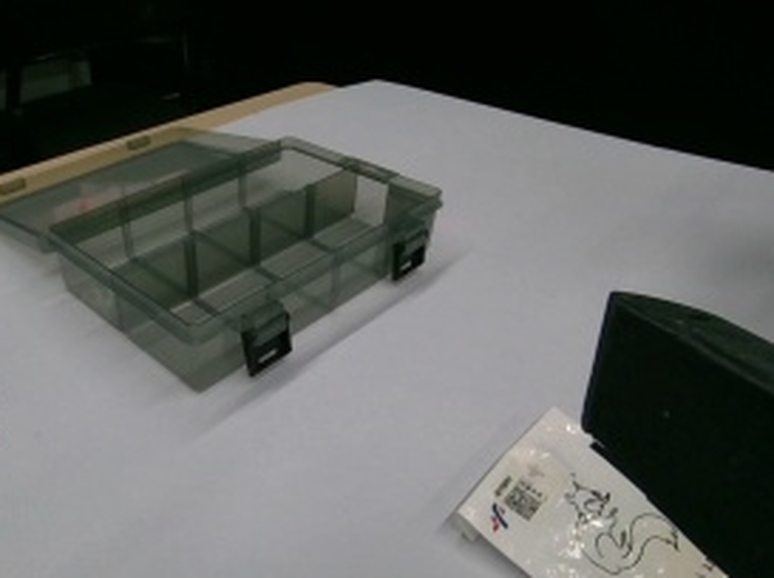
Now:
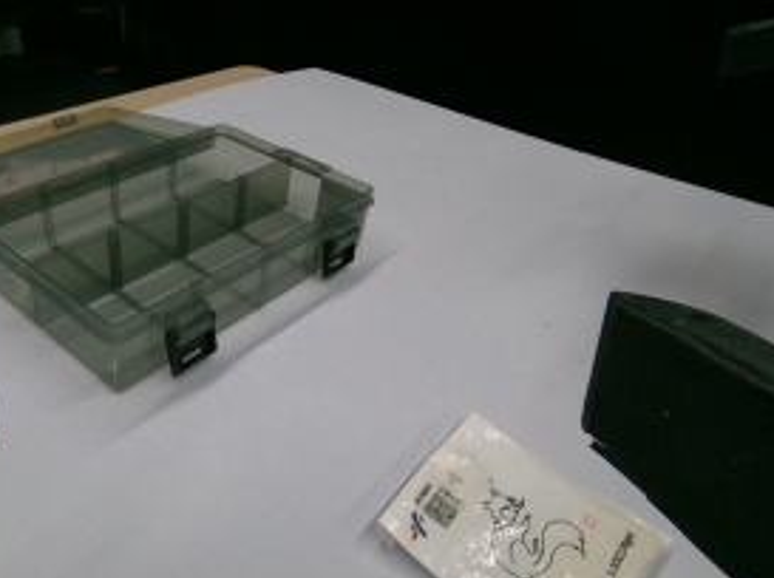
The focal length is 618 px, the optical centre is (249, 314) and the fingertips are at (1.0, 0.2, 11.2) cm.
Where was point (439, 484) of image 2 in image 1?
[519, 477]
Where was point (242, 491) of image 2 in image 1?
[320, 484]
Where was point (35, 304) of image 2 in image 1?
[118, 312]
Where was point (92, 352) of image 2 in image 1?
[172, 355]
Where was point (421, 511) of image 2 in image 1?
[501, 503]
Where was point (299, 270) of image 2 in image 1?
[369, 274]
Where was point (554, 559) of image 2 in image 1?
[644, 553]
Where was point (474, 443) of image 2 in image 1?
[554, 437]
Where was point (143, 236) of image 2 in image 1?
[216, 246]
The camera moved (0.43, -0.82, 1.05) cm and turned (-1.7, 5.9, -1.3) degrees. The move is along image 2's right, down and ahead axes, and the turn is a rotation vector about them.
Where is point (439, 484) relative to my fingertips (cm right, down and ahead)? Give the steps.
Same point in image 1: (519, 477)
Lens distortion: small
Without the rotation = (519, 477) rotated by (1.7, -5.9, 1.3) degrees = (441, 457)
Disparity in y = 457 - 484 = -27 px
Pixels from centre = 457 - 314 = 143 px
Depth = (focal length * move down - pixels from centre * move ahead) / disparity = (618 * (-0.82) - 143 * 1.05) / (-27) = (-506.76 - 150.15) / (-27) = -656.91 / (-27) = 24.3 cm
Right of the camera = (x - centre x) * depth / focal length = (439 - 249) * 24.3 / 618 = 7.5 cm
Down from the camera = (y - centre y) * depth / focal length = (484 - 314) * 24.3 / 618 = 6.7 cm
From the fingertips = (right, down, depth) - fingertips = (7.5, 6.7, 24.3) - (1.0, 0.2, 11.2) = (6.5, 6.5, 13.1) cm
Between the fingers? no
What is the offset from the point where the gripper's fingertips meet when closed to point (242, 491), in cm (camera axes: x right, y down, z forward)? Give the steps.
Same point in image 1: (320, 484)
Lens distortion: small
Without the rotation = (320, 484) rotated by (1.7, -5.9, 1.3) degrees = (252, 464)
Disparity in y = 464 - 491 = -27 px
Pixels from centre = 464 - 314 = 150 px
Depth = (focal length * move down - pixels from centre * move ahead) / disparity = (618 * (-0.82) - 150 * 1.05) / (-27) = (-506.76 - 157.5) / (-27) = -664.26 / (-27) = 24.6 cm
Right of the camera = (x - centre x) * depth / focal length = (242 - 249) * 24.6 / 618 = -0.3 cm
Down from the camera = (y - centre y) * depth / focal length = (491 - 314) * 24.6 / 618 = 7.0 cm
From the fingertips = (right, down, depth) - fingertips = (-0.3, 7.0, 24.6) - (1.0, 0.2, 11.2) = (-1.3, 6.8, 13.4) cm
Between the fingers? no
